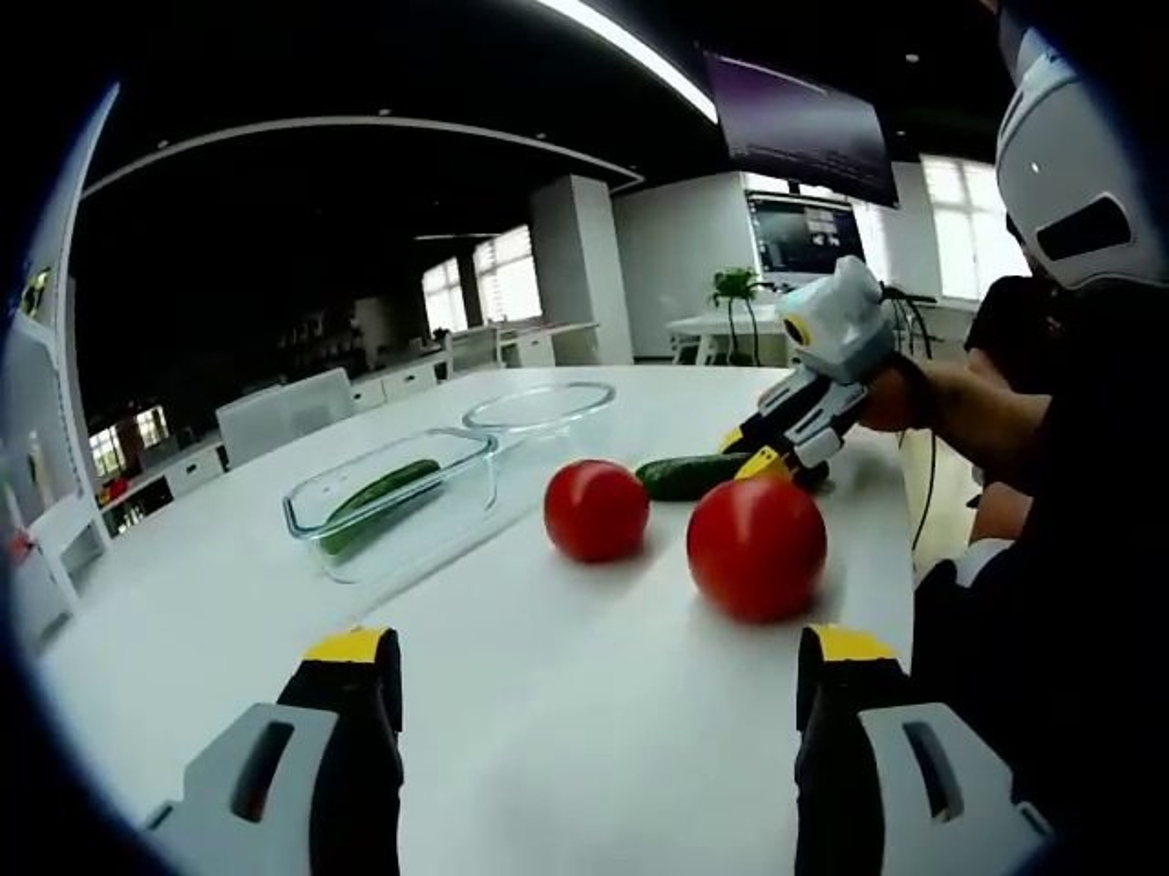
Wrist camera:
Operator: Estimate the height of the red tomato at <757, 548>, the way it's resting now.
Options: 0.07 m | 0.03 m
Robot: 0.07 m
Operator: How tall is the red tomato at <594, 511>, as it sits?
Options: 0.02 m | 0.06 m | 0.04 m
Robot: 0.06 m
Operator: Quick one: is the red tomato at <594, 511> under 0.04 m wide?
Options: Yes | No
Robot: No
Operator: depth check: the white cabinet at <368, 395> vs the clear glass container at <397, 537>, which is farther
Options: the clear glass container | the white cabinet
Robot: the white cabinet
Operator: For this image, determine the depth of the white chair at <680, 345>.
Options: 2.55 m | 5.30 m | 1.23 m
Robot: 2.55 m
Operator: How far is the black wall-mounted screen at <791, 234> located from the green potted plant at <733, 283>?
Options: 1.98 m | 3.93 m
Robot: 1.98 m
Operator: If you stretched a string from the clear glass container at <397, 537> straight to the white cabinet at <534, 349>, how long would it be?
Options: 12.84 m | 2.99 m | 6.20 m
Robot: 2.99 m
